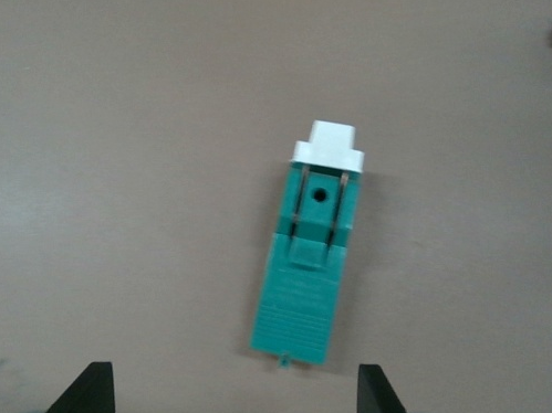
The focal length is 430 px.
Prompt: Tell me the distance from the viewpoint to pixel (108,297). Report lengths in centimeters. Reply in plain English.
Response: The camera is separated from pixel (108,297) by 27.3 cm.

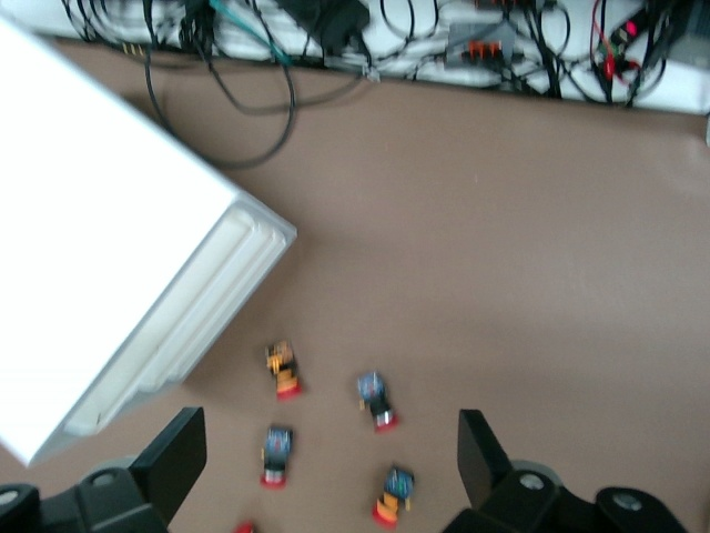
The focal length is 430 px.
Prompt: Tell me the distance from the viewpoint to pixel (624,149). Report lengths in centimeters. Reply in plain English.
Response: The camera is separated from pixel (624,149) by 62.6 cm.

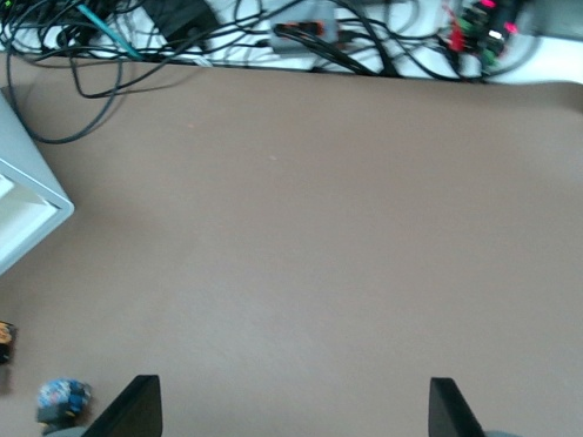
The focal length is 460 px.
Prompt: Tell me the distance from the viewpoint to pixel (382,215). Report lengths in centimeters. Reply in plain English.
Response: The camera is separated from pixel (382,215) by 46.1 cm.

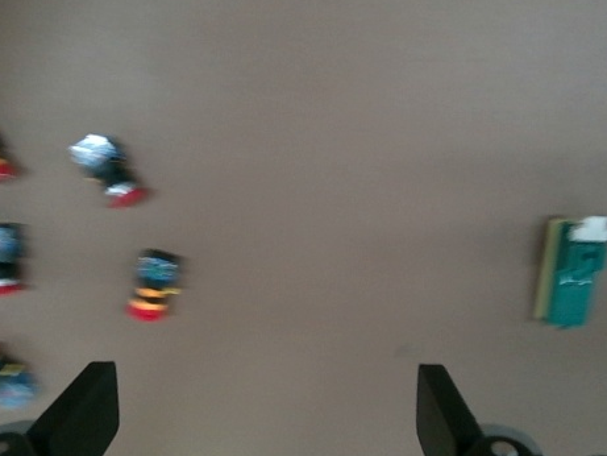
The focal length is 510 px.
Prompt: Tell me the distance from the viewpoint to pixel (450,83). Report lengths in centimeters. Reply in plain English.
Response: The camera is separated from pixel (450,83) by 55.5 cm.

